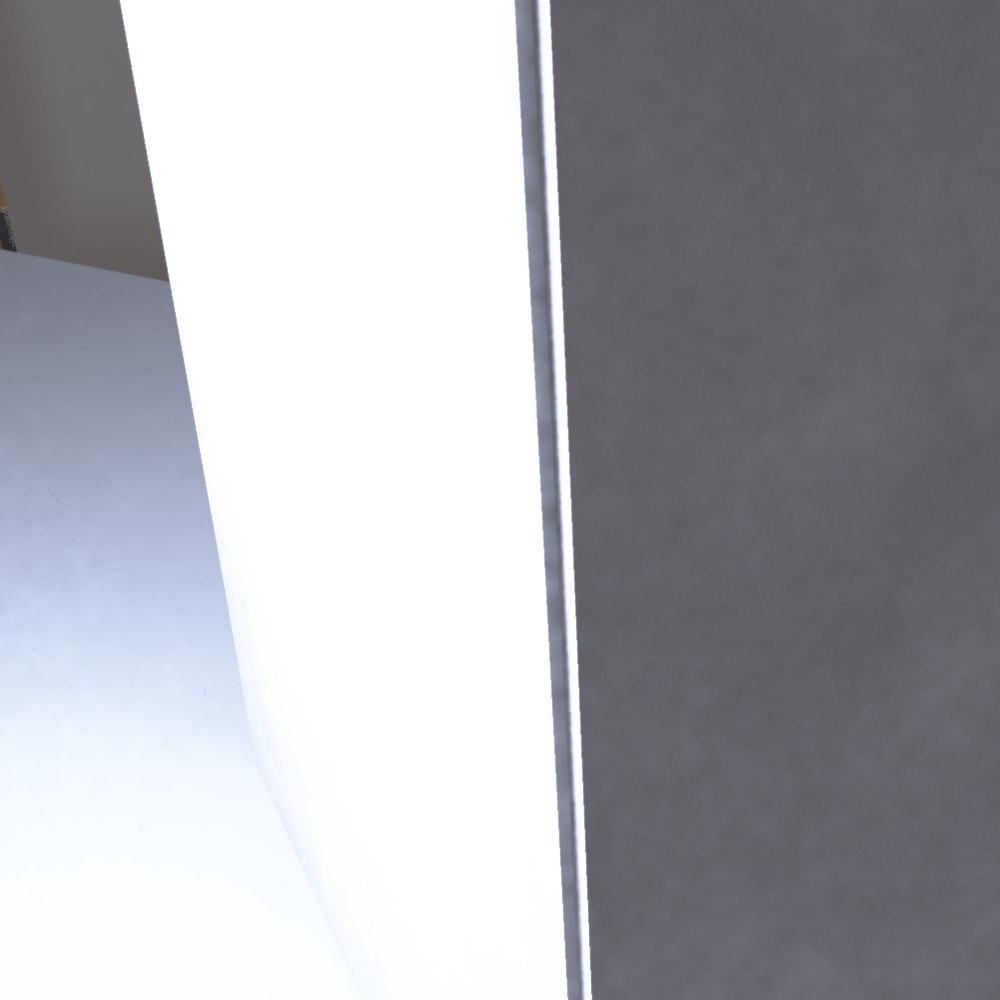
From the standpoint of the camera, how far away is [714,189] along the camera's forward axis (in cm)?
30.3

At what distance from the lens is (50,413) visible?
52.27 inches

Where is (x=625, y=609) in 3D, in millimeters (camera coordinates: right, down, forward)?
(28, 24, 343)

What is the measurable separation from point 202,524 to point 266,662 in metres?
0.405

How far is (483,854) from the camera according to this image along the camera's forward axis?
451 mm

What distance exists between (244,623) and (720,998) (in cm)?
43.3

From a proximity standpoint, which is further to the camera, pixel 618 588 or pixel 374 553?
pixel 374 553

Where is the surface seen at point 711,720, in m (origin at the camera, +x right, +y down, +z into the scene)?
(0.051, 0.053, 0.369)

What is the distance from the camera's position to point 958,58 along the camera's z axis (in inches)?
12.29

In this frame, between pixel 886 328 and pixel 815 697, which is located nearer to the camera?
pixel 886 328

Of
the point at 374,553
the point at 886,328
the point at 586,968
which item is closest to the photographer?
the point at 886,328

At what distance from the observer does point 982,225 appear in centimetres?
33.4

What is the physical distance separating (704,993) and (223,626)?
659 millimetres

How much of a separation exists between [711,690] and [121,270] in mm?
3475

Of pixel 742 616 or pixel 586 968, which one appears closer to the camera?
pixel 742 616

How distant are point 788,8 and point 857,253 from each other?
0.185ft

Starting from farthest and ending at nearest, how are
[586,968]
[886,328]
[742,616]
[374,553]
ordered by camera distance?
1. [374,553]
2. [586,968]
3. [742,616]
4. [886,328]

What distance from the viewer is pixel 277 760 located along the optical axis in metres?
0.811

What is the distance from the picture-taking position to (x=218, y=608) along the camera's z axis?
1047mm

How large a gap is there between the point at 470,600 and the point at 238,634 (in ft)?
1.495

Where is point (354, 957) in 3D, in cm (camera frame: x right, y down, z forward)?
(-6.9, 21.7, 73.0)

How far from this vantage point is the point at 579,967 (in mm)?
401

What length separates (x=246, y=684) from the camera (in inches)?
33.54
